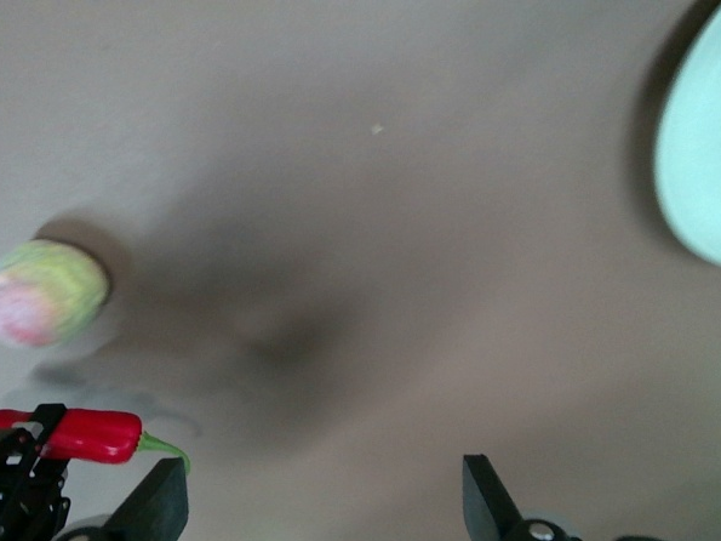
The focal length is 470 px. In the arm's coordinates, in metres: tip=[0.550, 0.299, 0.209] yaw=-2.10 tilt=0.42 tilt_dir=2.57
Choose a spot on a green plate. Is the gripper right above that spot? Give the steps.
Green plate: at (698, 140)
Going straight down, the gripper lands at: (342, 226)
Offset right in the image ≈ 0.234 m
Offset up in the image ≈ 0.063 m
Image right, in the arm's axes = (cos(yaw), sin(yaw)) = (cos(-2.10), sin(-2.10)) = (-0.505, -0.863)
Image up, in the arm's axes = (-sin(yaw), cos(yaw)) = (0.863, -0.505)
Move = offset right × image right + offset up × image up = 0.234 × (-0.505, -0.863) + 0.063 × (0.863, -0.505) = (-0.064, -0.234) m
Target = tip + move = (0.550, 0.299) + (-0.064, -0.234) = (0.486, 0.065) m
Distance to move = √((-0.064)² + (-0.234)²) = 0.243 m
Lined up (within 0.02 m)? 0.243 ≥ 0.02, so no
